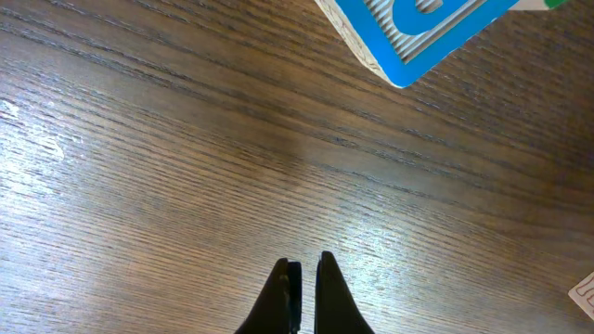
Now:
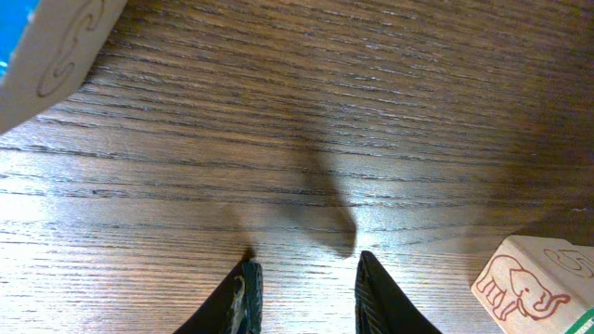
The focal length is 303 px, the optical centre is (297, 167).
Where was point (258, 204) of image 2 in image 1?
[439, 176]
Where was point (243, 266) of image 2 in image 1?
on the gripper
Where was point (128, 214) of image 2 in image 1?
[348, 162]
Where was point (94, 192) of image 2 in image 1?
[335, 139]
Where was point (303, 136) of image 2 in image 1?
[495, 130]
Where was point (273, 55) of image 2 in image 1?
[504, 66]
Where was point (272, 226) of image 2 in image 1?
[440, 197]
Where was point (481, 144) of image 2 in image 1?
out of view
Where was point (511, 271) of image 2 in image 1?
out of view
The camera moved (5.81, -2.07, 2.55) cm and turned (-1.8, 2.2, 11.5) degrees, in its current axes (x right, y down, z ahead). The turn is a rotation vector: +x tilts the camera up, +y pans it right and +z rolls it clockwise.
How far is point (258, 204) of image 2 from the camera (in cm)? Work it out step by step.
Same point in image 1: (439, 176)
Lens distortion: small
Corrected for the turn = (439, 176) rotated by (1.8, -2.2, -11.5) degrees = (423, 140)
Parallax in x = 423 - 258 = 165 px
Pixels from centre = 423 - 297 = 126 px
Depth = (focal length × move right - pixels from centre × move ahead) / parallax = (303 × 5.81 - 126 × 2.55) / 165 = (1760.43 - 321.3) / 165 = 1439.13 / 165 = 8.7 cm
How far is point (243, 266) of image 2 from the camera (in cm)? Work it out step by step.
Same point in image 1: it moves with the camera, so can't triangulate
Depth ≈ 8.5 cm
